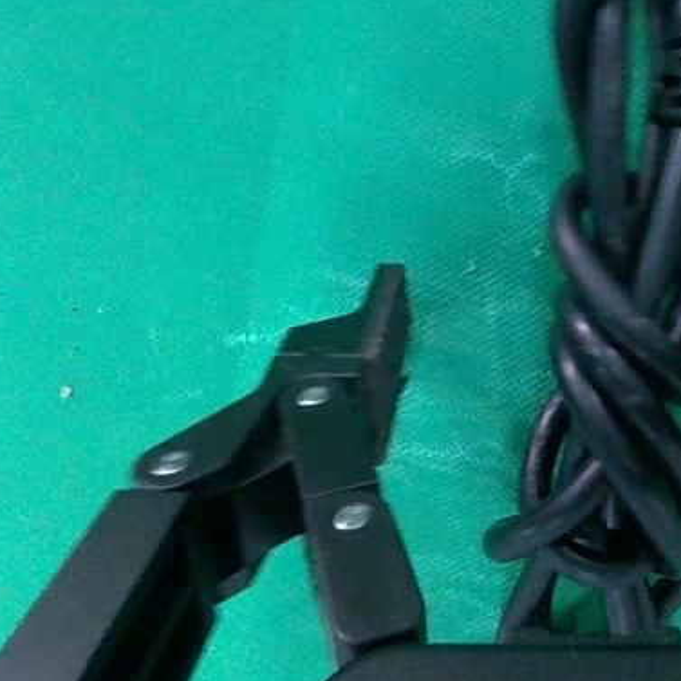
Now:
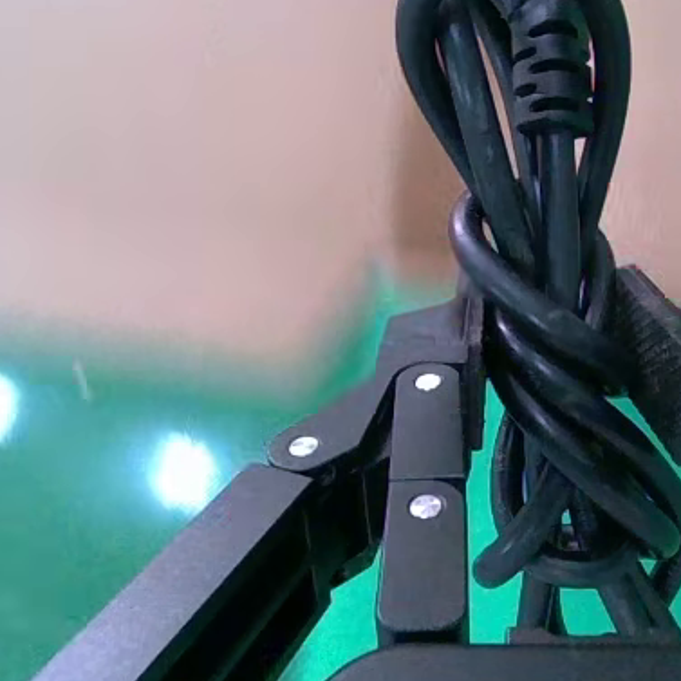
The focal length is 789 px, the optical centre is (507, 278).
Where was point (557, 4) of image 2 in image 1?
moved
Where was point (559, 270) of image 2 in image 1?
moved
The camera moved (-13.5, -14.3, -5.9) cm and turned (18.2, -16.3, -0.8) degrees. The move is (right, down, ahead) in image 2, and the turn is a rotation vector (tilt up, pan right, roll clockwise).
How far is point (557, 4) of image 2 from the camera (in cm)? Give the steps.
Match in image 1: it moved, so can't triangulate
Estimated depth ≈ 13.5 cm
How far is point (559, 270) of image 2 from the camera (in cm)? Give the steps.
Match in image 1: it moved, so can't triangulate
Estimated depth ≈ 14.1 cm
